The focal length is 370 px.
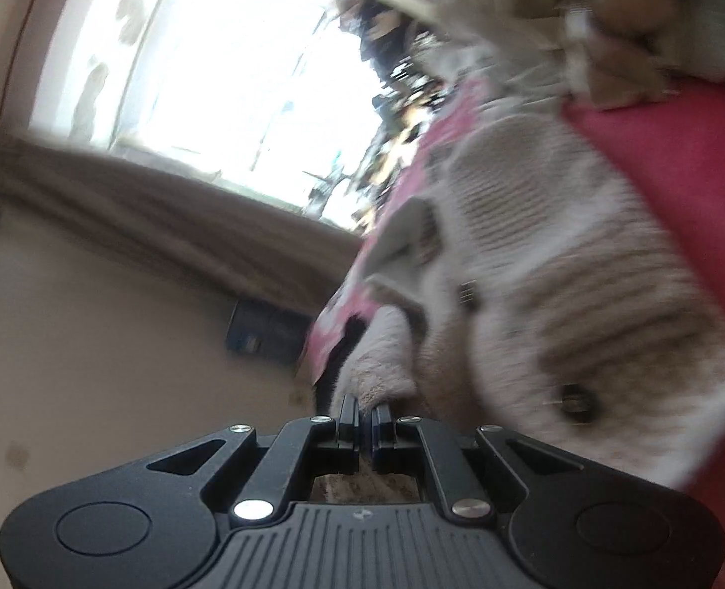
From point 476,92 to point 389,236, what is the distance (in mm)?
322

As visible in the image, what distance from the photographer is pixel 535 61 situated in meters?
0.33

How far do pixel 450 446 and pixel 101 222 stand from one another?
1.94 m

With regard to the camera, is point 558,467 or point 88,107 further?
point 88,107

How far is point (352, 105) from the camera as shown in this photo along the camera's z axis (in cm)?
277.8

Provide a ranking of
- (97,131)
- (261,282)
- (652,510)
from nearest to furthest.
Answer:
(652,510)
(261,282)
(97,131)

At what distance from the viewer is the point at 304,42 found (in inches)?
97.70

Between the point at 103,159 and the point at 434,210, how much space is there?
1.64 metres

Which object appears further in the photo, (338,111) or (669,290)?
(338,111)

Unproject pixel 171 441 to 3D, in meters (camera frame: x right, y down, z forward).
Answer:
(-0.745, 0.559, 1.216)

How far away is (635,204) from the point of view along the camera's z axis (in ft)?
0.65

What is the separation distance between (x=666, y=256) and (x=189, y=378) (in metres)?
1.64

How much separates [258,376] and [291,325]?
28.4 centimetres

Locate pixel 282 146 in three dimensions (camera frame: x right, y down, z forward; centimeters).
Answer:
(-67.5, -125.0, 290.4)

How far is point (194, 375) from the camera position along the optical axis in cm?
148.6

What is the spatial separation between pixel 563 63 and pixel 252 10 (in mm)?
3102

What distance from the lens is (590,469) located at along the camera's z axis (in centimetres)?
6.0

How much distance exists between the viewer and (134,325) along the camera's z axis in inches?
59.36

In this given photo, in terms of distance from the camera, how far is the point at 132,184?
142.8 cm

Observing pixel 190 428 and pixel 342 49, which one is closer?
pixel 190 428

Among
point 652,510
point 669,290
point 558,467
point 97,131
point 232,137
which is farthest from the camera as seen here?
point 232,137

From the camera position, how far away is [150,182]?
4.743 feet

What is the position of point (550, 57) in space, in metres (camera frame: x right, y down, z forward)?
(0.195, -0.254, 0.295)
